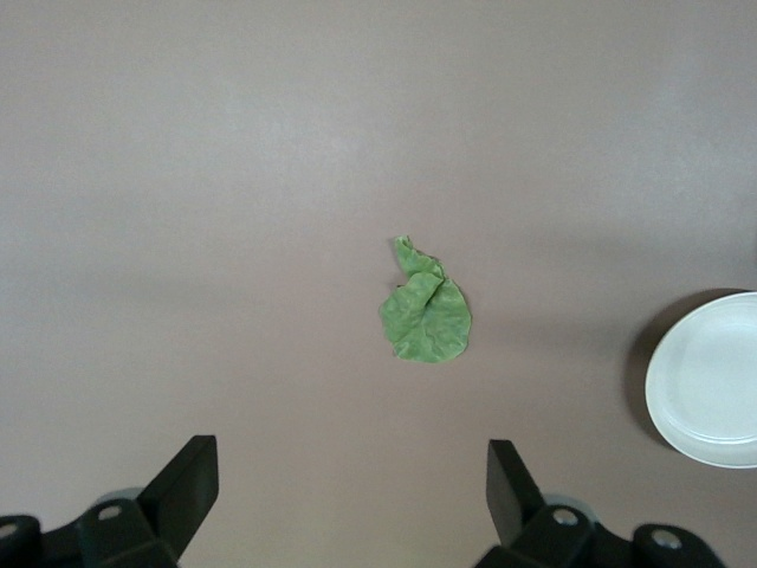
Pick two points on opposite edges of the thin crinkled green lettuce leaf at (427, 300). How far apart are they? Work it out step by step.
True size ~ 12.1 cm
Edges: (418, 360), (434, 259)
Size in pixels = sqrt((434 - 418)**2 + (360 - 259)**2) = 102 px
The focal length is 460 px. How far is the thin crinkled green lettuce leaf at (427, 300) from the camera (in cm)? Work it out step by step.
Depth = focal length * true size / size in pixels = 460 * 12.1 / 102 = 54.6 cm
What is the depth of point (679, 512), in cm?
54.3
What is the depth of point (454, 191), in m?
0.499
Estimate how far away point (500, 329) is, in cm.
52.5
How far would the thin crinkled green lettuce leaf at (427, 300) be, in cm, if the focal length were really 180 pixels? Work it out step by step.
Depth = focal length * true size / size in pixels = 180 * 12.1 / 102 = 21.4 cm
